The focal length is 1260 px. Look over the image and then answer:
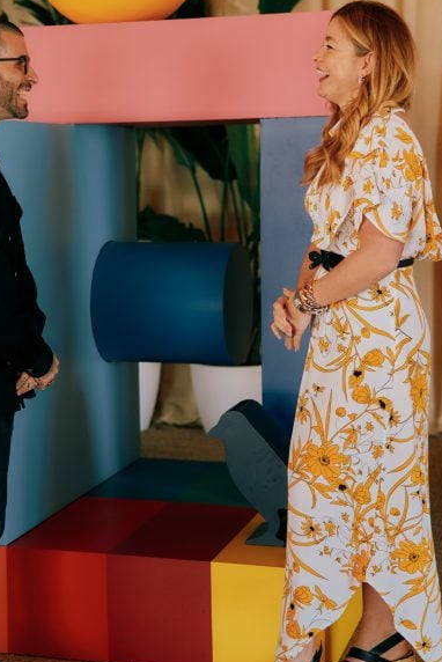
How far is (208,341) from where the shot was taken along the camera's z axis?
117 inches

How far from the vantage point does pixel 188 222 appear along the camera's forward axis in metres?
5.23

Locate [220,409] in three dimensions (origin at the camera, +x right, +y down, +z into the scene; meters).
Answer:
(0.00, 0.30, 4.84)

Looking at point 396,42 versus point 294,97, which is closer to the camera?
point 396,42

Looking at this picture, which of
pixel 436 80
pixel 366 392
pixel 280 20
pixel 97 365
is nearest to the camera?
pixel 366 392

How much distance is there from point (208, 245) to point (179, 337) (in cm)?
24

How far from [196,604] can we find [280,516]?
26 centimetres

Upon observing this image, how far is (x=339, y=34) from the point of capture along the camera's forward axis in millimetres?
2363

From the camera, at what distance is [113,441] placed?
135 inches

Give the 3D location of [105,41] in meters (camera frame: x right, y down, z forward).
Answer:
(-0.27, -0.68, 2.93)

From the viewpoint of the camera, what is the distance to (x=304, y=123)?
2804 millimetres

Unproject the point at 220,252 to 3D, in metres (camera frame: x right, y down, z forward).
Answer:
(0.00, -0.19, 3.02)

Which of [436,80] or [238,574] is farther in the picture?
[436,80]

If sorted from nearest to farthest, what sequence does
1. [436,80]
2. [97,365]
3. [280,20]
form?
[280,20], [97,365], [436,80]

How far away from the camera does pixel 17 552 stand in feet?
9.29

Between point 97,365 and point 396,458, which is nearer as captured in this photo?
point 396,458

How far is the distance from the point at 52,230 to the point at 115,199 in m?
0.41

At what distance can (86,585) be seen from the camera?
2.80m

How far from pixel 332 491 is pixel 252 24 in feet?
3.54

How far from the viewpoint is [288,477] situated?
2.48m

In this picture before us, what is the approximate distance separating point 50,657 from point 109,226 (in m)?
1.11

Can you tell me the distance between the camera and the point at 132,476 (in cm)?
344

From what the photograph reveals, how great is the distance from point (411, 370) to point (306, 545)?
0.39 m
